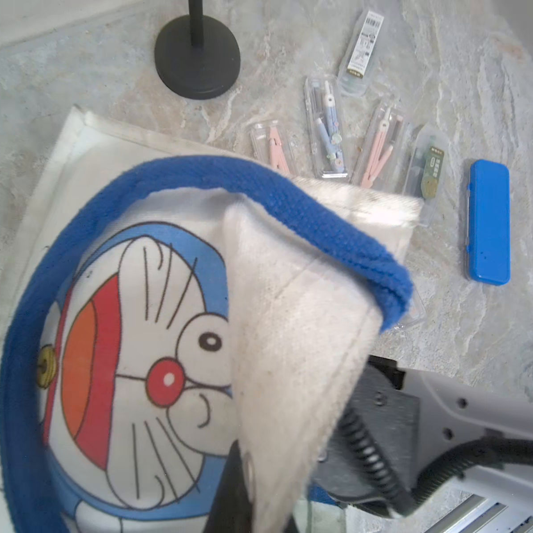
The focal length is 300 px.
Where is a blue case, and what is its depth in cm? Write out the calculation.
Position in the image: (489, 232)
Opposite edges: (487, 160), (489, 283)
Size in the image = sqrt((489 - 487)**2 + (283 - 160)**2) = 123 px
Physical size ~ 15.6 cm
Depth = focal length * physical size / size in the image = 300 * 15.6 / 123 = 38.0 cm
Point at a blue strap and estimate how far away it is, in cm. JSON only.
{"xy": [359, 258], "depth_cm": 10.3}
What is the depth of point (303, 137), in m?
0.393
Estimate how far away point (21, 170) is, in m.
0.347
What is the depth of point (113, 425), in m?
0.123
